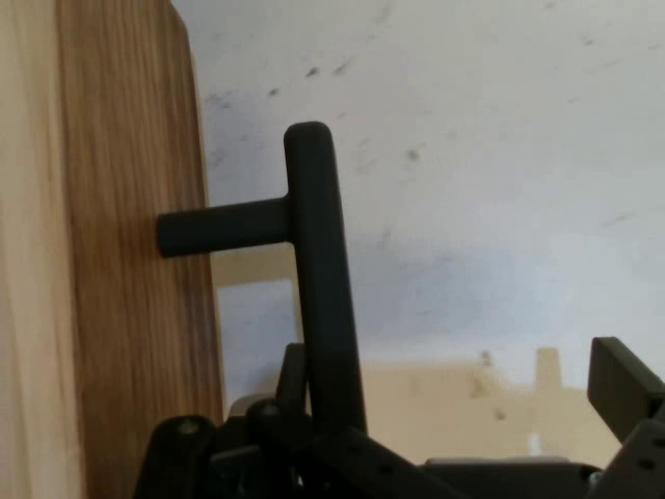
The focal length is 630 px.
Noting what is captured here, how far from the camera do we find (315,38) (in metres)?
0.266

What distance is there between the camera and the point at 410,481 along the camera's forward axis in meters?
0.098

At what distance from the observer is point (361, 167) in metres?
0.255

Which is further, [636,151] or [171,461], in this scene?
[636,151]

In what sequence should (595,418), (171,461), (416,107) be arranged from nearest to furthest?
(171,461), (595,418), (416,107)

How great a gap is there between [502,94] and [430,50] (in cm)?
3.4

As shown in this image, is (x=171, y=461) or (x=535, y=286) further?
(x=535, y=286)

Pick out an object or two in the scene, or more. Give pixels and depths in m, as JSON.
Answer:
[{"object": "black T-shaped handle", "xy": [317, 270], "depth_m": 0.178}]

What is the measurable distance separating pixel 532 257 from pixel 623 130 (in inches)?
2.37

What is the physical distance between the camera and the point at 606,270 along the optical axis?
0.236m

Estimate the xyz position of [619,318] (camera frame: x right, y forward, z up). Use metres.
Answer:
(0.105, 0.233, -0.026)

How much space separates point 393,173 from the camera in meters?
0.253

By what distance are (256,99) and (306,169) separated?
94 millimetres

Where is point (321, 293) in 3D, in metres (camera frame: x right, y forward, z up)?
(-0.003, 0.177, -0.013)

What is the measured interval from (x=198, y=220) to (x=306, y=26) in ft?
0.388

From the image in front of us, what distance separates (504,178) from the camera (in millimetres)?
246

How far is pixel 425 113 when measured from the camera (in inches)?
10.02

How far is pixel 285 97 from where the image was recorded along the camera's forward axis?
0.866 ft
